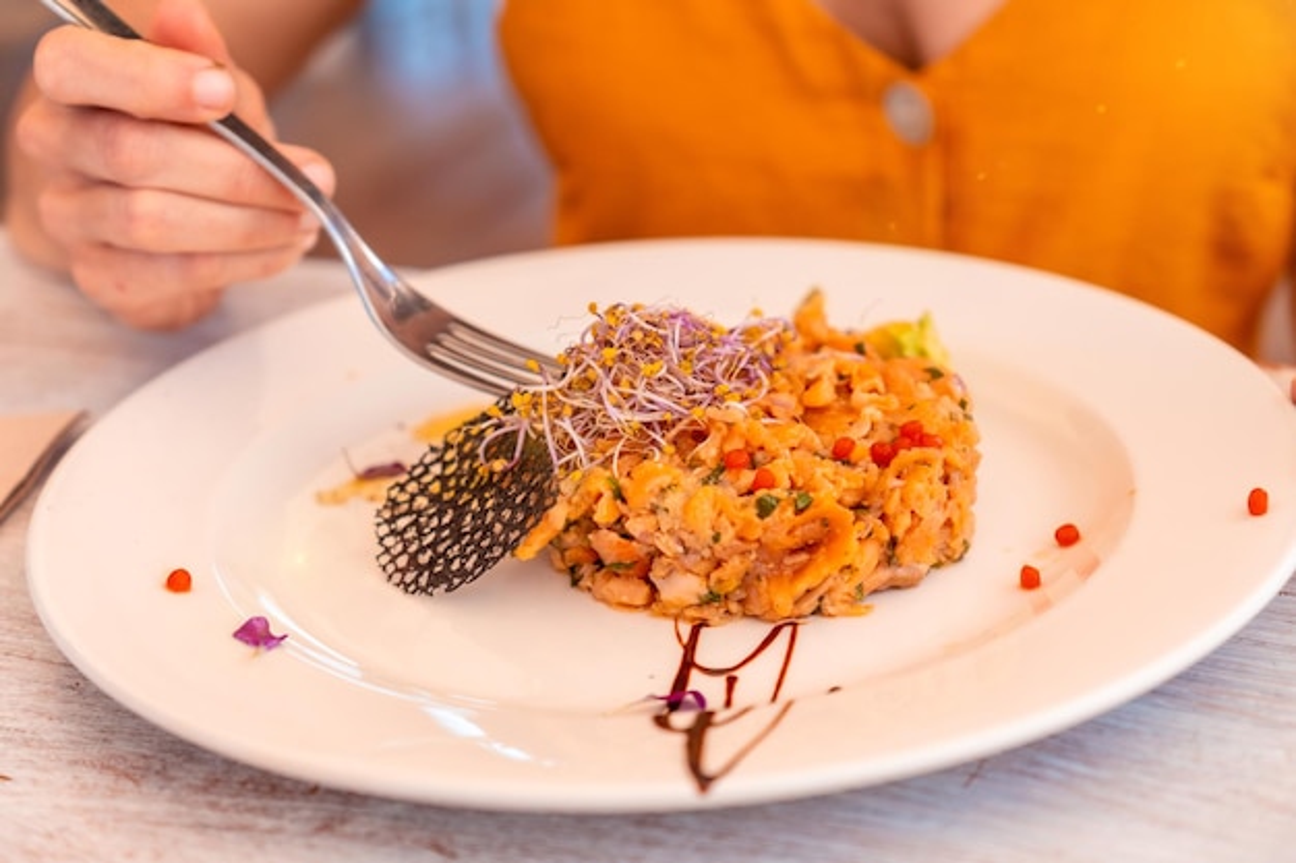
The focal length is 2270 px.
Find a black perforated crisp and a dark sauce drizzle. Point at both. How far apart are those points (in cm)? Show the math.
Black perforated crisp: at (462, 510), depth ≈ 52.0 cm
Dark sauce drizzle: at (713, 717), depth ≈ 44.6 cm
Offset across the image ≈ 6.7 cm
Depth offset = 52.0 - 44.6 = 7.4 cm
Distance = √(offset across the image² + depth offset²) = √(6.7² + 7.4²) = 10.0 cm
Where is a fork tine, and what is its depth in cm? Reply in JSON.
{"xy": [497, 346], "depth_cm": 57.0}
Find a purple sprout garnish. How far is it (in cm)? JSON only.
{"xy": [640, 383], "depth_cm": 52.3}
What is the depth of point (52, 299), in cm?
69.6
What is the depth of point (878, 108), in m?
0.696
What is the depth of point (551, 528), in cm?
50.2
